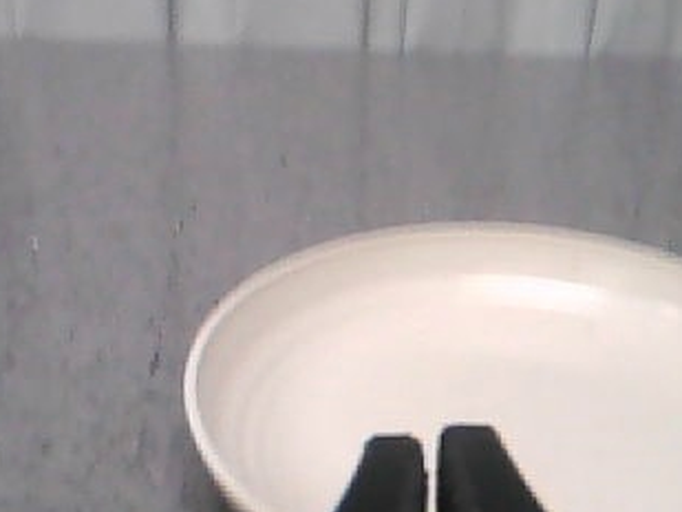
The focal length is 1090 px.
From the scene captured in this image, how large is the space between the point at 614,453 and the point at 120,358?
0.540 ft

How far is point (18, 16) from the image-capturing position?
0.727 m

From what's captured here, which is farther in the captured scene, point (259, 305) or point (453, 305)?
point (453, 305)

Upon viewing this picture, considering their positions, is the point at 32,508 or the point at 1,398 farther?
the point at 1,398

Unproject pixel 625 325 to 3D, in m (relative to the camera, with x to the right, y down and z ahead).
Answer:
(0.099, 0.024, 0.373)

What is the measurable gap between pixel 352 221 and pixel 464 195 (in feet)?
0.217

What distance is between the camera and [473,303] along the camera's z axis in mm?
387

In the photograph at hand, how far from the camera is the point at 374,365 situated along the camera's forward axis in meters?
0.352

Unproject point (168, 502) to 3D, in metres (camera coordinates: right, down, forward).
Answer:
(-0.046, 0.067, 0.304)

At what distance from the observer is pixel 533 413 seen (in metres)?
0.331

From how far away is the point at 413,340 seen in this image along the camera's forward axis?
365 mm

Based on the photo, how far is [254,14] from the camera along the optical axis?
73.5 cm

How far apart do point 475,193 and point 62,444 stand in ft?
0.826

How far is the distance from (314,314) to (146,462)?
7.6cm

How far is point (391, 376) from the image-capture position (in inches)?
13.63

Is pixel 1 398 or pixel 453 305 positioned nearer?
pixel 1 398

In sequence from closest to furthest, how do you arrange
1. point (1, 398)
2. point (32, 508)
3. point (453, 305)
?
point (32, 508)
point (1, 398)
point (453, 305)

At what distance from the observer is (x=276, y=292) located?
1.189 feet

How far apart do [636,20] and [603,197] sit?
0.279m

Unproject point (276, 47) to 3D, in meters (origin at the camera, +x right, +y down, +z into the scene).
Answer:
(-0.043, -0.141, 0.736)

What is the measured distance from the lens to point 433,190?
1.694 ft

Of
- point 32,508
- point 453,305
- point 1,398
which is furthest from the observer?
point 453,305
